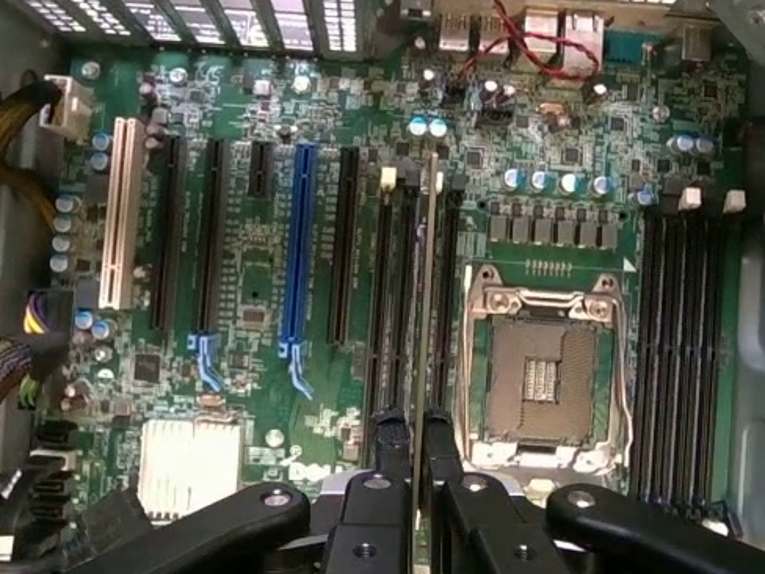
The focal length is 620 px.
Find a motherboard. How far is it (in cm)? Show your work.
Pixel: (250, 221)
Endpoints: (52, 286), (737, 266)
Apparent size = √((737 - 52)² + (286 - 266)²) = 685 px
Physical size ≈ 32.0 cm
Depth = focal length · physical size / apparent size = 620 · 32.0 / 685 = 29.0 cm
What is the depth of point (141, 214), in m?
0.287
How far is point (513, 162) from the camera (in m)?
0.289
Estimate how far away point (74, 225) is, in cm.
28.1
